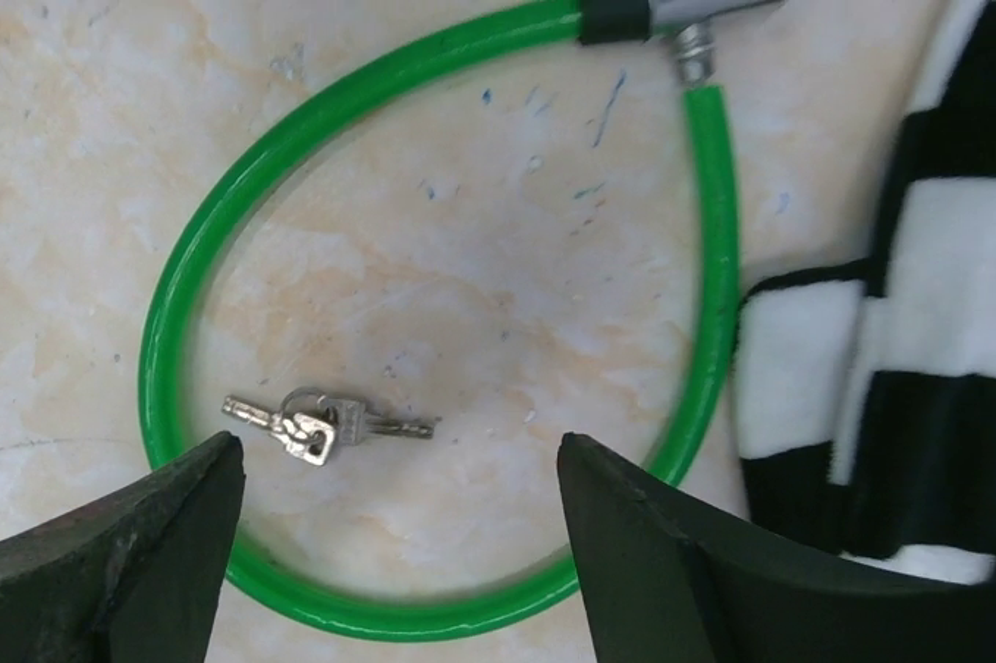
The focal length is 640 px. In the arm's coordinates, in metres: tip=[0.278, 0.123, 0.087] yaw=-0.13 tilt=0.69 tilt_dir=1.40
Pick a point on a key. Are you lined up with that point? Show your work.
Key: pixel (360, 424)
Spot straight below the gripper: (402, 379)
Gap right in the image ≈ -0.014 m
Gap up in the image ≈ -0.017 m
Image right, in the arm's axes = (cos(yaw), sin(yaw)) = (cos(-0.13), sin(-0.13)) = (0.992, -0.130)
Image up, in the arm's axes = (-sin(yaw), cos(yaw)) = (0.130, 0.992)
Move = gap right × image right + gap up × image up = -0.014 × (0.992, -0.130) + (-0.017) × (0.130, 0.992) = (-0.016, -0.015) m
New position = tip + move = (0.278, 0.123) + (-0.016, -0.015) = (0.262, 0.108) m
Length of the move = √((-0.016)² + (-0.015)²) = 0.022 m
Lined up (within 0.02 m)? 0.022 ≥ 0.02, so no
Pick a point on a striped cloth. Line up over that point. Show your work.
Striped cloth: pixel (891, 365)
Spot straight below the gripper: (402, 379)
Gap right in the image ≈ 0.147 m
Gap up in the image ≈ 0.011 m
Image right, in the arm's axes = (cos(yaw), sin(yaw)) = (cos(-0.13), sin(-0.13)) = (0.992, -0.130)
Image up, in the arm's axes = (-sin(yaw), cos(yaw)) = (0.130, 0.992)
Move = gap right × image right + gap up × image up = 0.147 × (0.992, -0.130) + 0.011 × (0.130, 0.992) = (0.147, -0.008) m
New position = tip + move = (0.278, 0.123) + (0.147, -0.008) = (0.425, 0.115) m
Length of the move = √(0.147² + (-0.008)²) = 0.147 m
Lined up before moving (within 0.02 m)? 0.147 ≥ 0.02, so no
